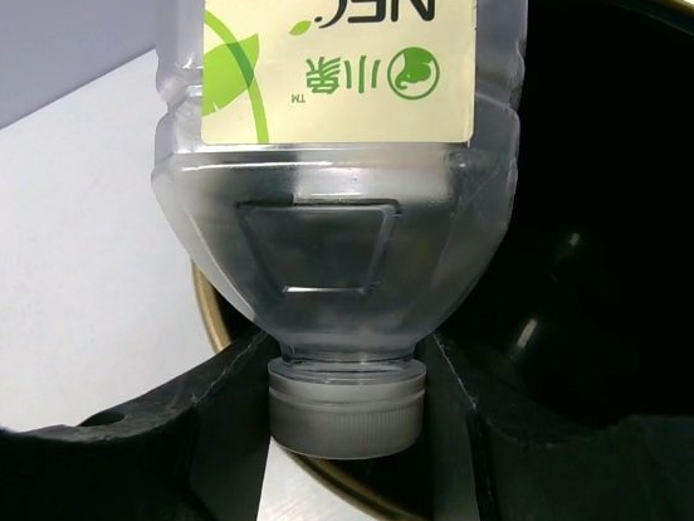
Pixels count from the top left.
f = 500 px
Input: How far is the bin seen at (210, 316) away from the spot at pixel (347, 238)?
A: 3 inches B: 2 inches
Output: A
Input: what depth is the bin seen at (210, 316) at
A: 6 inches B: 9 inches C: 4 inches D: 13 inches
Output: A
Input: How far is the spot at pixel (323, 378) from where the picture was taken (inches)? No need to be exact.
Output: 4 inches
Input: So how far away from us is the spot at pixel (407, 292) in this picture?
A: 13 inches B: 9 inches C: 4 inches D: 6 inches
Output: C
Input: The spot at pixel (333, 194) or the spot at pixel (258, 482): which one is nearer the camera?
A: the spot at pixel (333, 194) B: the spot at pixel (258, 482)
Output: A
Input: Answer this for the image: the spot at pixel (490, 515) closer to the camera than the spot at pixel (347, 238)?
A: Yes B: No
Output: A
